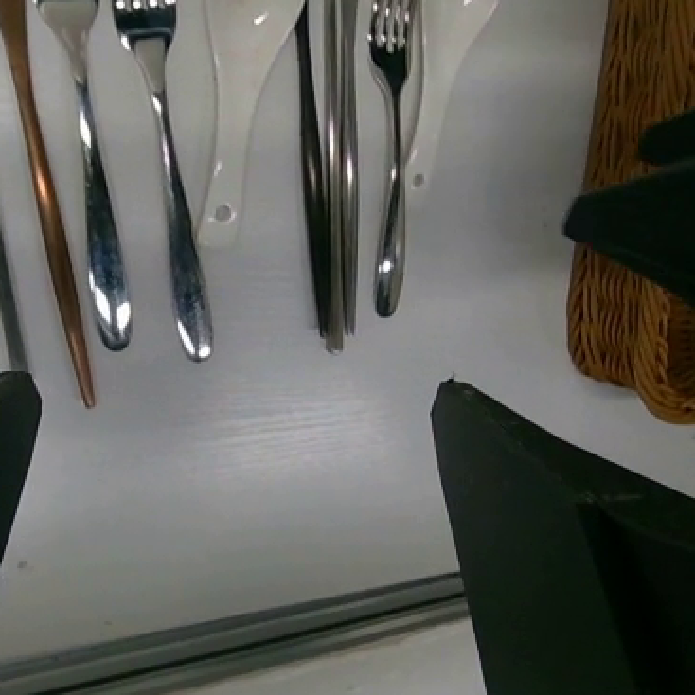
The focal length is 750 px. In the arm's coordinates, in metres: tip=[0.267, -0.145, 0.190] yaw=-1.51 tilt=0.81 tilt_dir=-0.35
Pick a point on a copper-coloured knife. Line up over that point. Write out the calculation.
Copper-coloured knife: pixel (8, 2)
Where the gripper would land: (81, 288)
Gap right in the picture ≈ -0.025 m
Gap up in the picture ≈ 0.111 m
Picture right, in the arm's axes = (cos(yaw), sin(yaw)) = (cos(-1.51), sin(-1.51)) = (0.061, -0.998)
Picture up, in the arm's axes = (-sin(yaw), cos(yaw)) = (0.998, 0.061)
Move = gap right * picture right + gap up * picture up = -0.025 * (0.061, -0.998) + 0.111 * (0.998, 0.061) = (0.109, 0.032) m
Target = tip + move = (0.267, -0.145) + (0.109, 0.032) = (0.376, -0.113) m
Distance to move = sqrt(0.109^2 + 0.032^2) = 0.114 m
Lined up before the move (within 0.02 m)? 0.114 >= 0.02, so no
